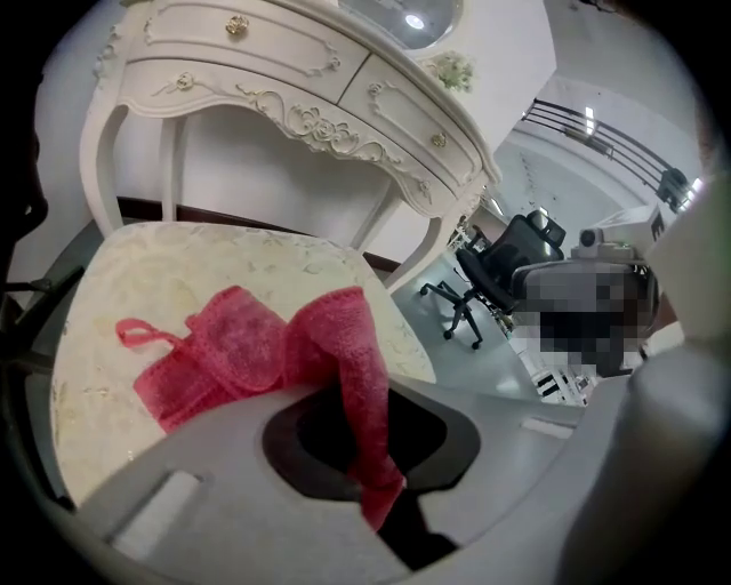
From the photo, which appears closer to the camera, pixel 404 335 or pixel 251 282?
pixel 251 282

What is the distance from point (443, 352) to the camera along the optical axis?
98.8 cm

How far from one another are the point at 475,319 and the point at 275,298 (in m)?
1.923

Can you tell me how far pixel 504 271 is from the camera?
115.9 cm

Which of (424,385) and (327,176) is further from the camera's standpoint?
(327,176)

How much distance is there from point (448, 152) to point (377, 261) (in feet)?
2.799

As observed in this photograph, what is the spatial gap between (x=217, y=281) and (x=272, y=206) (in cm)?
74.3

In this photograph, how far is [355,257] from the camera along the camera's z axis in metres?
0.264

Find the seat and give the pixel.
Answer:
[173,269]

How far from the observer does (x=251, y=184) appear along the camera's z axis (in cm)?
57.7

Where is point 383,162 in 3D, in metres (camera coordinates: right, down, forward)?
(0.036, -0.260, 0.310)

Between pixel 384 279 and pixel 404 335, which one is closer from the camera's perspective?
pixel 404 335

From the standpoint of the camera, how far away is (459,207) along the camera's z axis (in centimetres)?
46.5

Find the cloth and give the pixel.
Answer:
(246, 355)

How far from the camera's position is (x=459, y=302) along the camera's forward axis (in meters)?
1.239

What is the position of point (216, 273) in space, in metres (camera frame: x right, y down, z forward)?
(-0.123, -0.012, 0.115)

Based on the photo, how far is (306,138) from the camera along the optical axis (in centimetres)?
23.6

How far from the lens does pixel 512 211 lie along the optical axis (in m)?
4.454

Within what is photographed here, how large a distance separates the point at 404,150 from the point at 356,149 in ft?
0.344
